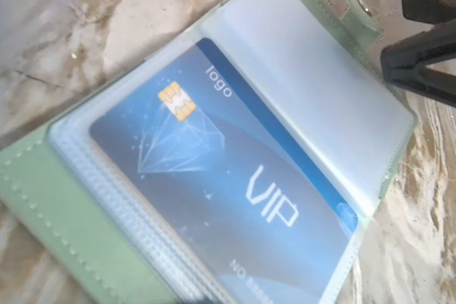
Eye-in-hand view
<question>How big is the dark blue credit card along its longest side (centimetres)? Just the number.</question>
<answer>8.5</answer>
